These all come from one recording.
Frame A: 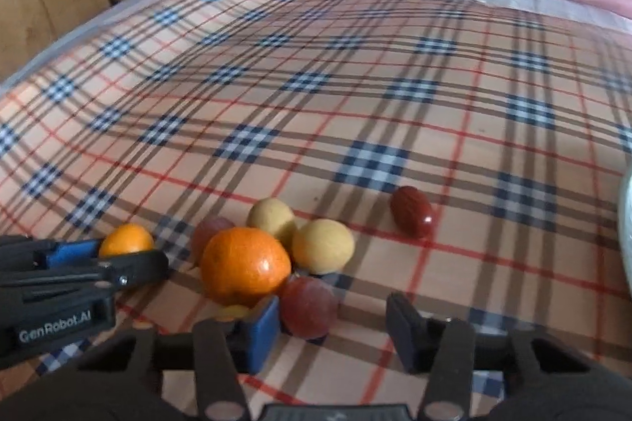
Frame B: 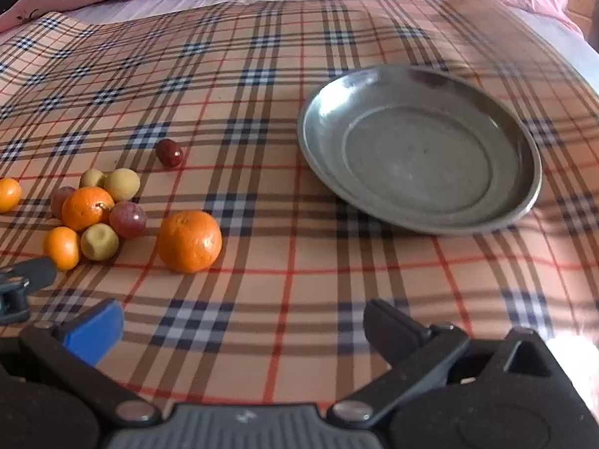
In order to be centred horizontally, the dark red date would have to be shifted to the right.
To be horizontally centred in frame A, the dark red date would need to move left.
